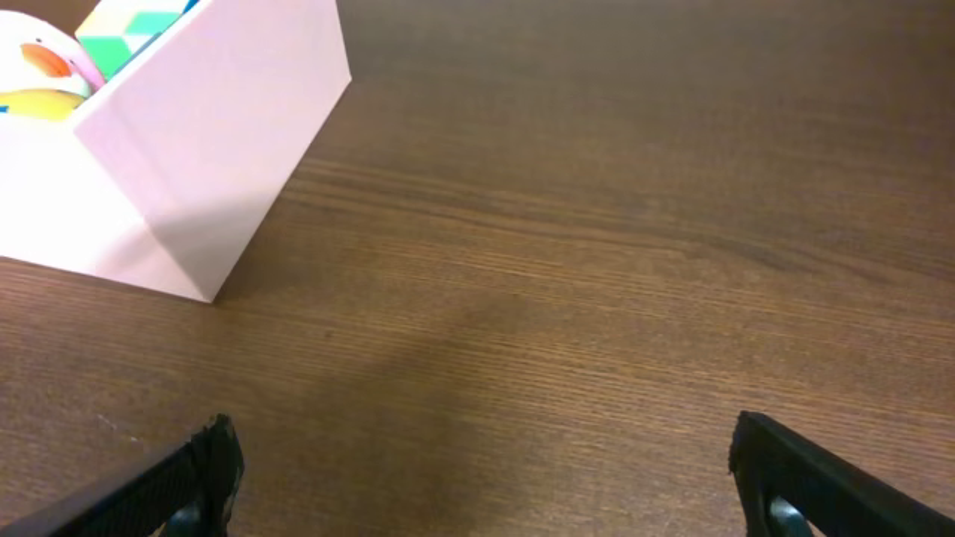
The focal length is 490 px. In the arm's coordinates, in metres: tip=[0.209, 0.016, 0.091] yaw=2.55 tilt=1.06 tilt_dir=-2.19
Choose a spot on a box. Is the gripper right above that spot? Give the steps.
Box: at (141, 184)
Spot straight below the gripper: (461, 525)
Offset right in the picture ≈ -0.119 m
Offset up in the picture ≈ 0.097 m
Picture right, in the arm's axes = (cos(yaw), sin(yaw)) = (cos(2.55), sin(2.55)) = (-0.830, 0.558)
Picture up, in the arm's axes = (-sin(yaw), cos(yaw)) = (-0.558, -0.830)
Move = offset right · picture right + offset up · picture up = -0.119 · (-0.830, 0.558) + 0.097 · (-0.558, -0.830) = (0.045, -0.147) m
Goal = tip + move = (0.209, 0.016) + (0.045, -0.147) = (0.254, -0.131) m
Length of the move = √(0.045² + (-0.147)²) = 0.154 m
Lined up (within 0.02 m)? 0.154 ≥ 0.02, so no
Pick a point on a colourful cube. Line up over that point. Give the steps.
Colourful cube: at (124, 24)
Spot straight below the gripper: (461, 525)
Offset right in the picture ≈ -0.194 m
Offset up in the picture ≈ 0.239 m
Picture right, in the arm's axes = (cos(yaw), sin(yaw)) = (cos(2.55), sin(2.55)) = (-0.830, 0.558)
Picture up, in the arm's axes = (-sin(yaw), cos(yaw)) = (-0.558, -0.830)
Move = offset right · picture right + offset up · picture up = -0.194 · (-0.830, 0.558) + 0.239 · (-0.558, -0.830) = (0.028, -0.307) m
Goal = tip + move = (0.209, 0.016) + (0.028, -0.307) = (0.237, -0.291) m
Length of the move = √(0.028² + (-0.307)²) = 0.308 m
Lined up before moving (within 0.02 m)? 0.308 ≥ 0.02, so no
